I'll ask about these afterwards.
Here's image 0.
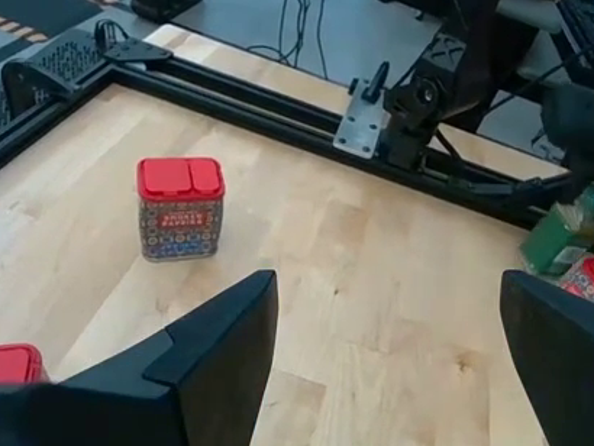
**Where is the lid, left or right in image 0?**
Left.

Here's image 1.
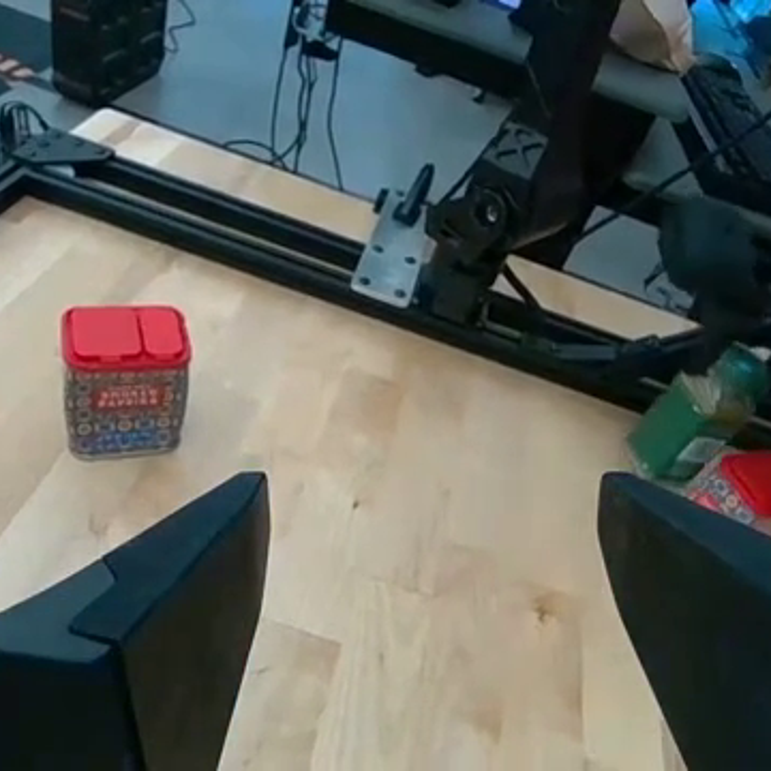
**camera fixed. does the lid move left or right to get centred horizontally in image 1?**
Right.

